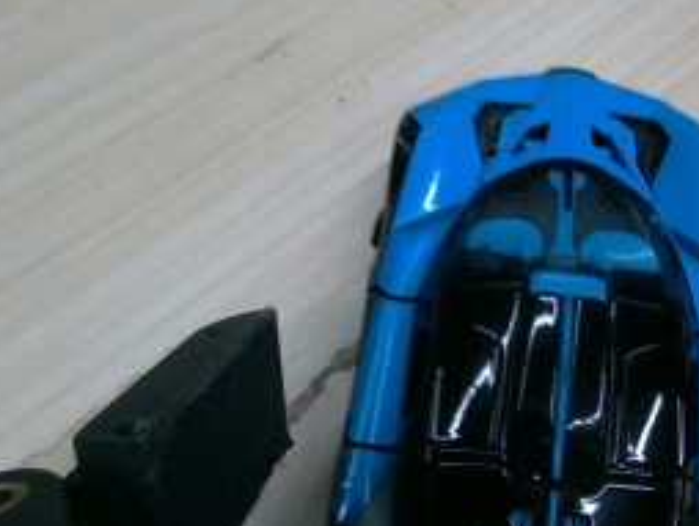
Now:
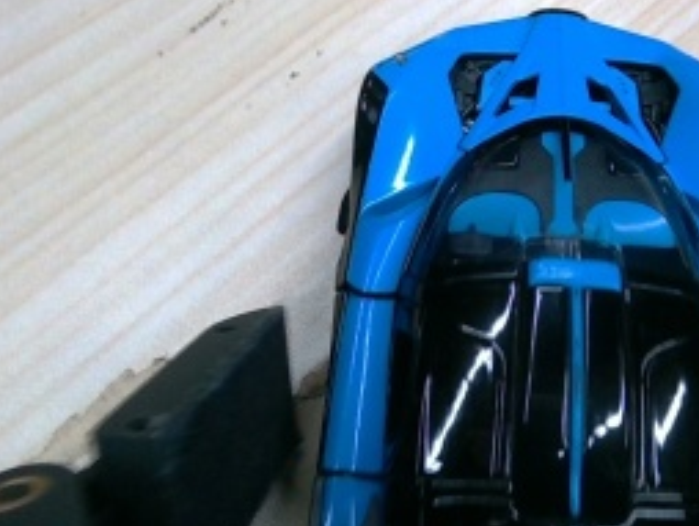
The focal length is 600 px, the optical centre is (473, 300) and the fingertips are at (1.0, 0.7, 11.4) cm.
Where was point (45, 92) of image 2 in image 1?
[131, 105]
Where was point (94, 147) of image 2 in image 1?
[169, 152]
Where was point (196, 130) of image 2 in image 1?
[256, 142]
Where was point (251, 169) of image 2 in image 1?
[301, 176]
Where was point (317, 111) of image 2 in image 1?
[360, 131]
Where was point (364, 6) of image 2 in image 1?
[405, 46]
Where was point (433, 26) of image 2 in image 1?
[464, 64]
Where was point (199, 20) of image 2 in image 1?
[264, 51]
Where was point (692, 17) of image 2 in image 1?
[689, 67]
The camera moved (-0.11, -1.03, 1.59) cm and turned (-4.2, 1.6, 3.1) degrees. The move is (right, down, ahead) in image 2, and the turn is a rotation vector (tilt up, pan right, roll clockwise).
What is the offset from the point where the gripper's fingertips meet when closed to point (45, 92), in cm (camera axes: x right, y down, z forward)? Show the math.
Same point in image 1: (131, 105)
Lens distortion: small
Without the rotation = (131, 105) rotated by (4.2, -1.6, -3.1) degrees = (87, 72)
Parallax in x = 87 - 45 = 42 px
Pixels from centre = 87 - 473 = -386 px
Depth = (focal length × move right - pixels from centre × move ahead) / parallax = (600 × (-0.11) - (-386) × 1.59) / 42 = (-66 - (-613.74)) / 42 = 547.74 / 42 = 13.0 cm
Right of the camera ≈ -9.4 cm
Down from the camera ≈ -4.6 cm
From the fingertips = (right, down, depth) - fingertips = (-9.4, -4.6, 13.0) - (1.0, 0.7, 11.4) = (-10.4, -5.3, 1.6) cm
Between the fingers? no
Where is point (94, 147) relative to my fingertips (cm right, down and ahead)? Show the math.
Same point in image 1: (169, 152)
Lens distortion: small
Without the rotation = (169, 152) rotated by (4.2, -1.6, -3.1) degrees = (132, 120)
Parallax in x = 132 - 94 = 38 px
Pixels from centre = 132 - 473 = -341 px
Depth = (focal length × move right - pixels from centre × move ahead) / parallax = (600 × (-0.11) - (-341) × 1.59) / 38 = (-66 - (-542.19)) / 38 = 476.19 / 38 = 12.5 cm
Right of the camera = (x - centre x) × depth / focal length = (94 - 473) × 12.5 / 600 = -7.9 cm
Down from the camera = (y - centre y) × depth / focal length = (147 - 300) × 12.5 / 600 = -3.2 cm
From the fingertips = (right, down, depth) - fingertips = (-7.9, -3.2, 12.5) - (1.0, 0.7, 11.4) = (-8.9, -3.9, 1.1) cm
Between the fingers? no
